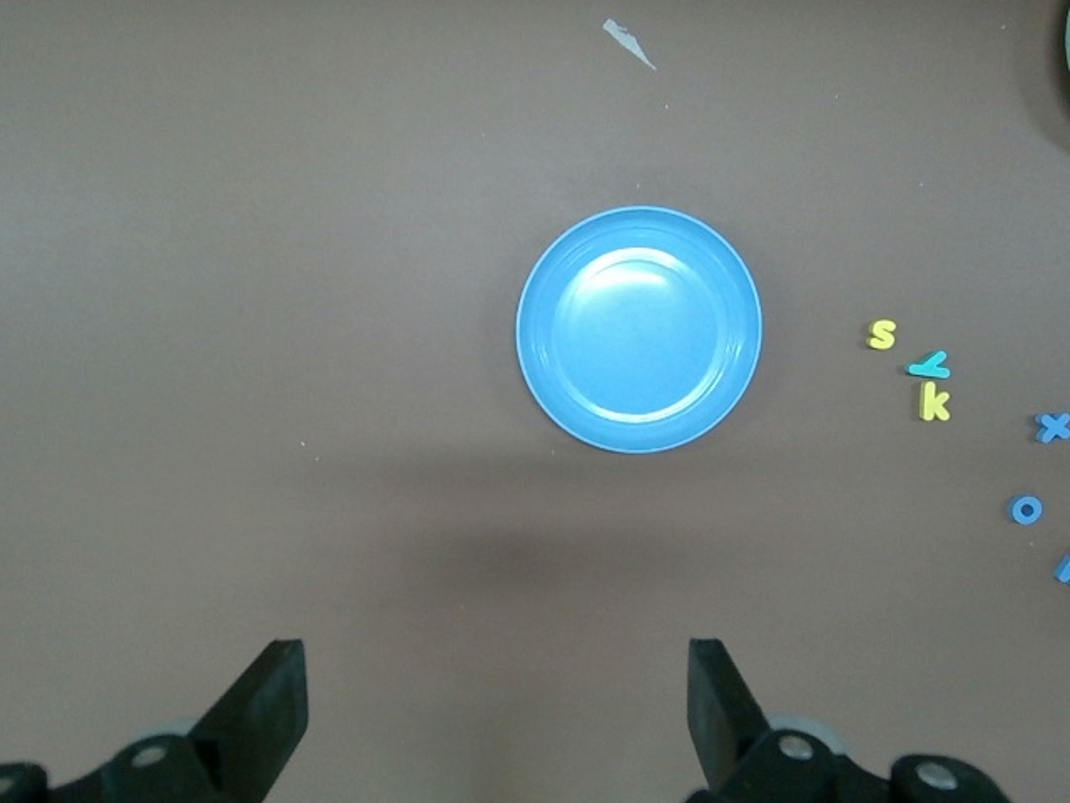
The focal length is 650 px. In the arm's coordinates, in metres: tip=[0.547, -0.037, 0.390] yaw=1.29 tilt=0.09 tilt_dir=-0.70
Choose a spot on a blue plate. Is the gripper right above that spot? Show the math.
Blue plate: pixel (641, 310)
Going straight down, the gripper lands at: (543, 409)
Error right in the picture ≈ 0.081 m
Error up in the picture ≈ 0.079 m
Picture right, in the arm's axes = (cos(yaw), sin(yaw)) = (cos(1.29), sin(1.29)) = (0.277, 0.961)
Picture up, in the arm's axes = (-sin(yaw), cos(yaw)) = (-0.961, 0.277)
Move = error right * picture right + error up * picture up = 0.081 * (0.277, 0.961) + 0.079 * (-0.961, 0.277) = (-0.053, 0.100) m
Goal = tip + move = (0.547, -0.037) + (-0.053, 0.100) = (0.494, 0.063) m
Distance to move = sqrt((-0.053)^2 + 0.100^2) = 0.113 m
Lined up (within 0.02 m)? 0.113 >= 0.02, so no
